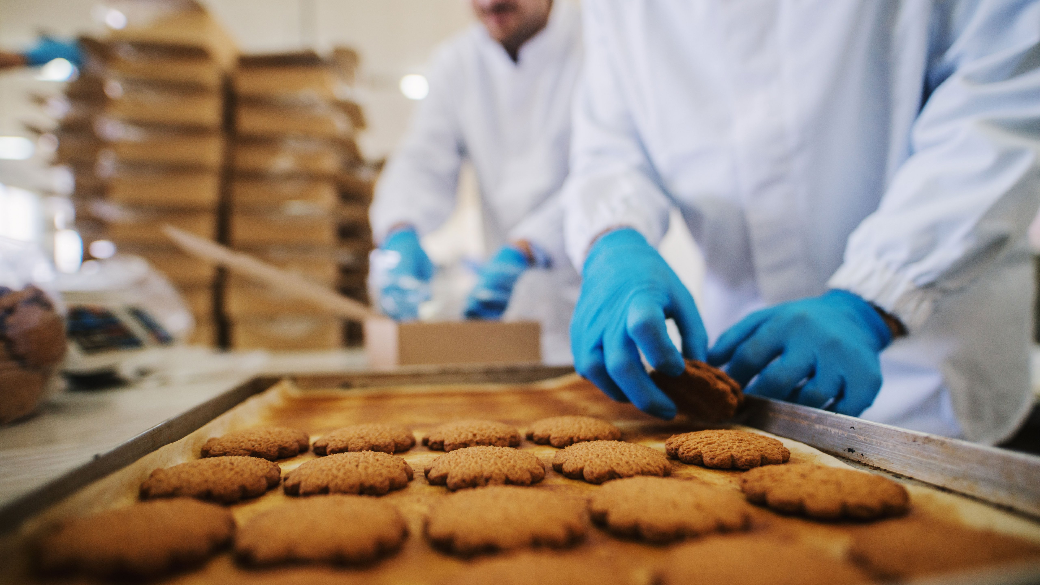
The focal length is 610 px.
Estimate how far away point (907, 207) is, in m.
0.59
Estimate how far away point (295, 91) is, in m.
1.20
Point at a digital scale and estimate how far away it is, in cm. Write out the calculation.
Pixel: (119, 314)
Edges: (69, 337), (174, 288)
Size in the image = √((174 - 69)² + (337 - 288)²) = 116 px
True size ≈ 14.3 cm
Distance = focal length · true size / size in the image = 610 · 14.3 / 116 = 75.2 cm
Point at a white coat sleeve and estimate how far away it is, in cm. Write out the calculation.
Pixel: (423, 160)
Edges: (380, 242), (450, 48)
Size in the image = √((450 - 380)² + (242 - 48)²) = 206 px
True size ≈ 39.6 cm
Distance = focal length · true size / size in the image = 610 · 39.6 / 206 = 117.3 cm
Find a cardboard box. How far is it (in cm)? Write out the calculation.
Pixel: (450, 341)
Edges: (365, 341), (538, 341)
Size in the image = 538 - 365 = 173 px
True size ≈ 23.0 cm
Distance = focal length · true size / size in the image = 610 · 23.0 / 173 = 81.1 cm
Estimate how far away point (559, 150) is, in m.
1.05
